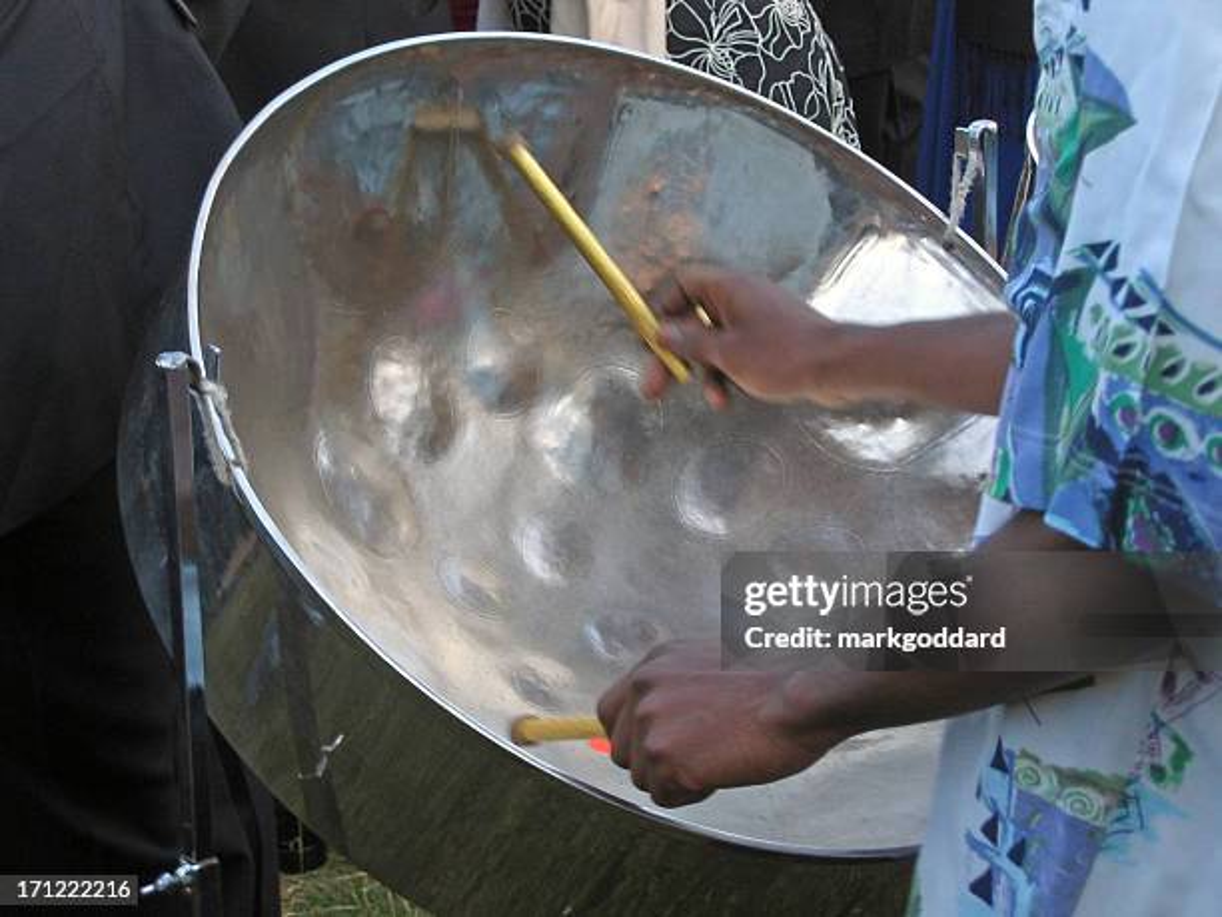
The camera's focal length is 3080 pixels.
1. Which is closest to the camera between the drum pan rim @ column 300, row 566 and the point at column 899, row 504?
It's the drum pan rim @ column 300, row 566.
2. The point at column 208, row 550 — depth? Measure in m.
That's 1.801 meters.
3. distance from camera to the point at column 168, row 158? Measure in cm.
208.9 centimeters from the camera.
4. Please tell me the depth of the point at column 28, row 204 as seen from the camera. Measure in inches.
It's roughly 79.1 inches from the lens.
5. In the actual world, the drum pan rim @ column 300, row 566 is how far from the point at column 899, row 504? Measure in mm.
Looks like 545 millimeters.
